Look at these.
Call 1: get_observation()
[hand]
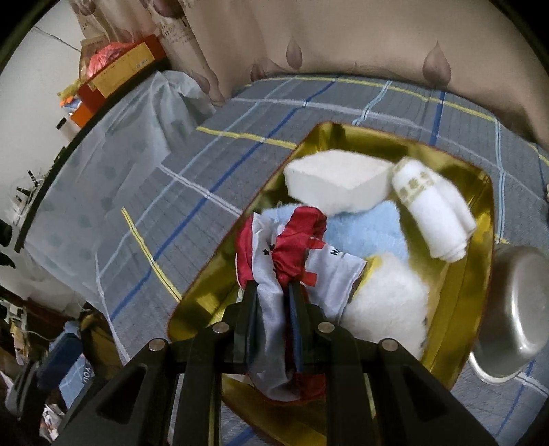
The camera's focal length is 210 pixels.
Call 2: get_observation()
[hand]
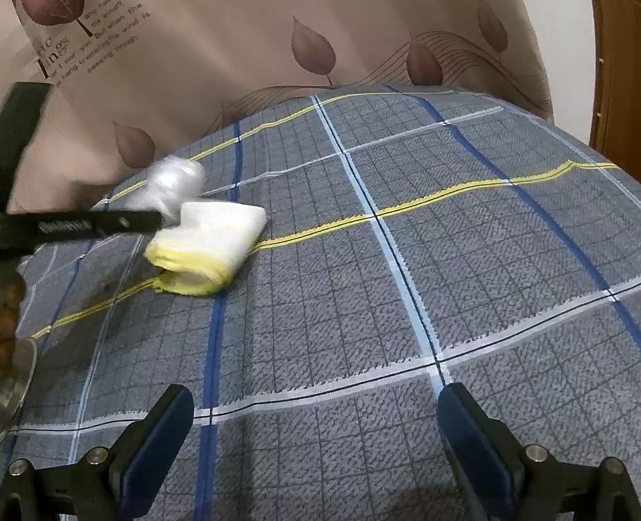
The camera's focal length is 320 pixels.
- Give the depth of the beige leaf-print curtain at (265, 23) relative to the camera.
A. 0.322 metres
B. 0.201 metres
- A
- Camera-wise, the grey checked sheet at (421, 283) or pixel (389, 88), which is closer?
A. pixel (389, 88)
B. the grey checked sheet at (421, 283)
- B
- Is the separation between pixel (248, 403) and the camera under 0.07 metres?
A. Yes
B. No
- B
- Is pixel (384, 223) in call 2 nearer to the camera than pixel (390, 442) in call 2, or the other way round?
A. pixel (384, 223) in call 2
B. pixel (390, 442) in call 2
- B
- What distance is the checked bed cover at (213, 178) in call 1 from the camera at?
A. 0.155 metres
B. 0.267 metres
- B
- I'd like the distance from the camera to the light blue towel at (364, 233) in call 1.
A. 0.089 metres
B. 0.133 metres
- B
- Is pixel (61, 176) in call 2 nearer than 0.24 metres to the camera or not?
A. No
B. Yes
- A
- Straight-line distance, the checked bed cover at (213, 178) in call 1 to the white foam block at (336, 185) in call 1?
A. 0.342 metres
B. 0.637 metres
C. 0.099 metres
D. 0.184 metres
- D
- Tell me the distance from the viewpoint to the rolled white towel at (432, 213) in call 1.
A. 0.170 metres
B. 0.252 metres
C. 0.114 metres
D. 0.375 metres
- C
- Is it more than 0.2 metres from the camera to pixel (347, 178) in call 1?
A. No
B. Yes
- A
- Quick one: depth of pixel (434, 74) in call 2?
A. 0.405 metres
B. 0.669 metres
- A
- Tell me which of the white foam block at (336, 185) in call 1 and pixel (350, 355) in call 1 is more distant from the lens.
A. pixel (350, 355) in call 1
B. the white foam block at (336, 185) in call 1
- B
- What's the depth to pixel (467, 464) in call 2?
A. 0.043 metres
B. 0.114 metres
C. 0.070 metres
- C
